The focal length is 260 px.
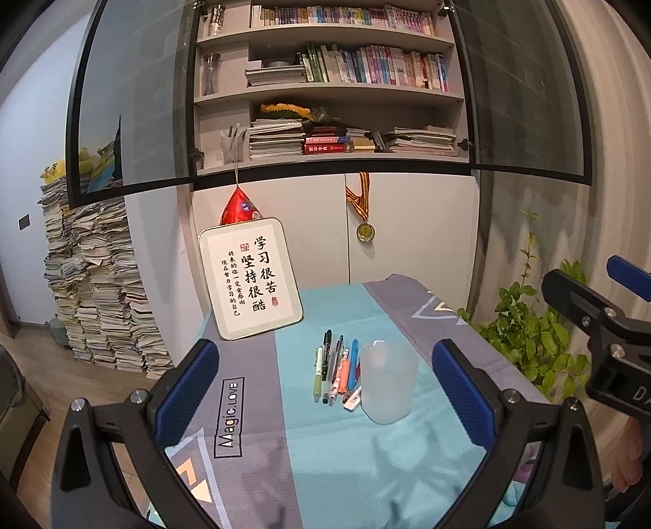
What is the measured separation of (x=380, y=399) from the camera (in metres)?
0.28

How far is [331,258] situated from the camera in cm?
88.0

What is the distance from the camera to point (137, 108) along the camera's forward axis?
1.839 feet

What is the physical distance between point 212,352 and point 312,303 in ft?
1.76

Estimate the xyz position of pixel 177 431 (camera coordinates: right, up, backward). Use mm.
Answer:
(-51, -57, -63)

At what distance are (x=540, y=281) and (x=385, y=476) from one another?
0.81 m

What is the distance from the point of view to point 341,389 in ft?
1.17

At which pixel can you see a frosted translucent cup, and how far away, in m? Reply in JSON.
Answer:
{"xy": [388, 382], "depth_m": 0.265}

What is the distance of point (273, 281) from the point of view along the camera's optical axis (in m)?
0.55

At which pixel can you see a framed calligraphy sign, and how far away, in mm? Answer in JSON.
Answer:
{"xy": [251, 278], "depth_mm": 528}

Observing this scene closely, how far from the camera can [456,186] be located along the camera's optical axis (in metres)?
0.83

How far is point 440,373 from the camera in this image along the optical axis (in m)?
0.10

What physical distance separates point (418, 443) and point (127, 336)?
127.7 cm

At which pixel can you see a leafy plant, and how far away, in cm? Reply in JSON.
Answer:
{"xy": [536, 330], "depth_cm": 56.2}

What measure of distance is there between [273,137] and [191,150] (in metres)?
0.28

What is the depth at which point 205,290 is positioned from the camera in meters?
0.84

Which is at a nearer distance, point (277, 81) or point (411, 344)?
point (411, 344)

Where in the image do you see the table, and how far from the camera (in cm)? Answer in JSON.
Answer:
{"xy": [327, 476], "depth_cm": 22.3}

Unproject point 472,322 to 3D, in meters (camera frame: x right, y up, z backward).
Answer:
(0.713, -0.278, -1.075)

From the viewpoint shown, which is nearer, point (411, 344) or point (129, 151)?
point (411, 344)

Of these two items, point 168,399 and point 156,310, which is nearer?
point 168,399
